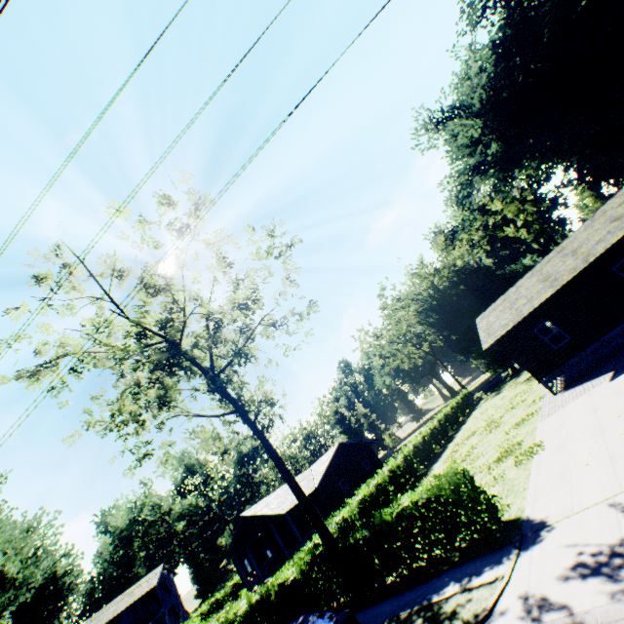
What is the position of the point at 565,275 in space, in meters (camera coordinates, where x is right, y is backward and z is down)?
(14.67, -18.09, -2.12)

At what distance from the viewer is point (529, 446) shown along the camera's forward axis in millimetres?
14156

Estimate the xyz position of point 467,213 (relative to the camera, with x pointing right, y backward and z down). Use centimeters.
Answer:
(2880, -5778, -1833)

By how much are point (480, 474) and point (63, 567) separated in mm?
75770

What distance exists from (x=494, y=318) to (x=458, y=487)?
15.9 meters

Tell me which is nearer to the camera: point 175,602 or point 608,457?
point 608,457

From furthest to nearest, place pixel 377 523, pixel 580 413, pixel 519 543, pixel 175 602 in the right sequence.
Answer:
pixel 175 602
pixel 580 413
pixel 377 523
pixel 519 543

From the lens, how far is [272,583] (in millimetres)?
15195

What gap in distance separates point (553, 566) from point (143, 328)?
19.2m

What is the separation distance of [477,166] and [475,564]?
4302cm

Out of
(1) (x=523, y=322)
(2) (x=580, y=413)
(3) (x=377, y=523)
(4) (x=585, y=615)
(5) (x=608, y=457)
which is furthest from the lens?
(1) (x=523, y=322)

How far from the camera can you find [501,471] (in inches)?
556

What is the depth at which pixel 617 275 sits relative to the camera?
1709 cm

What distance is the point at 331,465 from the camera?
32.7m

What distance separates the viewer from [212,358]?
20141mm

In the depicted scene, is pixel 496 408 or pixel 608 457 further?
pixel 496 408

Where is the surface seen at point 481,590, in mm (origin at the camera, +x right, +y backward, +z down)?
(4145, -7645, 6820)

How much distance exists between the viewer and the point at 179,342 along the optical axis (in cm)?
1795

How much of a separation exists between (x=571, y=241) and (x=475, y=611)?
22.8 meters

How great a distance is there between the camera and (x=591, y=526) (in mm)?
6977

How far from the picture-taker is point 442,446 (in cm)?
3306

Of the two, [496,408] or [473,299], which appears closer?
[496,408]

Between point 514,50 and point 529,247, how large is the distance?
1384 inches
